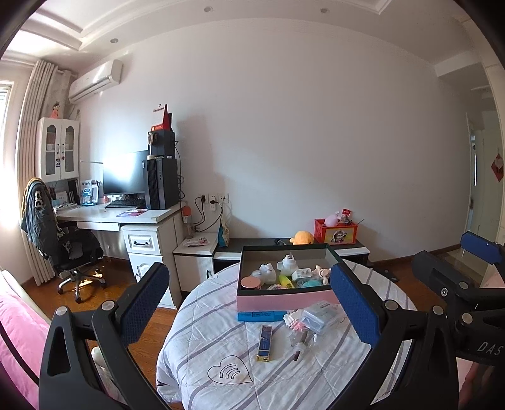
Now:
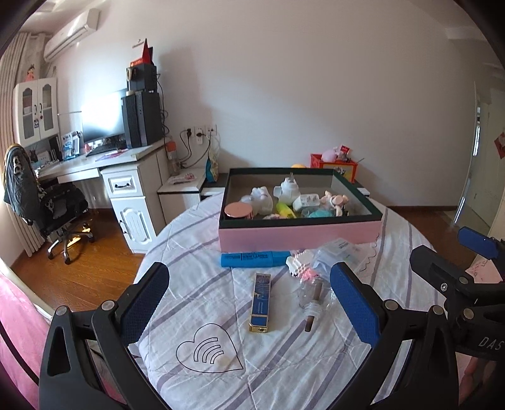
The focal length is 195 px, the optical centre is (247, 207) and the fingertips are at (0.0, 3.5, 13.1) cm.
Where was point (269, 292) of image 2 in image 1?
[270, 337]
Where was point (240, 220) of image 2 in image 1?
[251, 290]
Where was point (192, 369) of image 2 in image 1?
[218, 382]
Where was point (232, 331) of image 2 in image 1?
[245, 360]
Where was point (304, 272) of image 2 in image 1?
[295, 324]
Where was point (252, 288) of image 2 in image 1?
[259, 335]
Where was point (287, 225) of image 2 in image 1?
[285, 293]
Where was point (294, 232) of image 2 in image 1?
[290, 297]
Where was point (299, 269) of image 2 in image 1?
[292, 323]
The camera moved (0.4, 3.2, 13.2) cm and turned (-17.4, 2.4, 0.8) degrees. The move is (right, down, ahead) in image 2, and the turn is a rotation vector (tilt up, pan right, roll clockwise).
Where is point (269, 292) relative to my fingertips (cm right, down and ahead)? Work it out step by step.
In image 1: (270, 337)
Lens distortion: too large to triangulate
Depth by eye ≈ 21.4 cm
Right of the camera ≈ 2.5 cm
Down from the camera ≈ 10.1 cm
From the fingertips = (right, down, depth) - fingertips = (2.5, 10.1, 21.4) - (0.0, 3.5, 13.1) = (2.5, 6.6, 8.3) cm
Is that point where the fingertips would close? no
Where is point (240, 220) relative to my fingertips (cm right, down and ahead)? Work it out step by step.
In image 1: (251, 290)
Lens distortion: small
Without the rotation = (251, 290) rotated by (17.4, -2.4, -0.8) degrees = (243, 226)
Parallax in y = 226 - 220 = 6 px, too small to triangulate
Depth by eye ≈ 27.7 cm
Right of the camera = (x - centre x) × depth / focal length = (240 - 247) × 27.7 / 195 = -1.0 cm
Down from the camera = (y - centre y) × depth / focal length = (220 - 207) × 27.7 / 195 = 1.8 cm
From the fingertips = (right, down, depth) - fingertips = (-1.0, 1.8, 27.7) - (0.0, 3.5, 13.1) = (-1.0, -1.7, 14.6) cm
Is that point where the fingertips would close? no
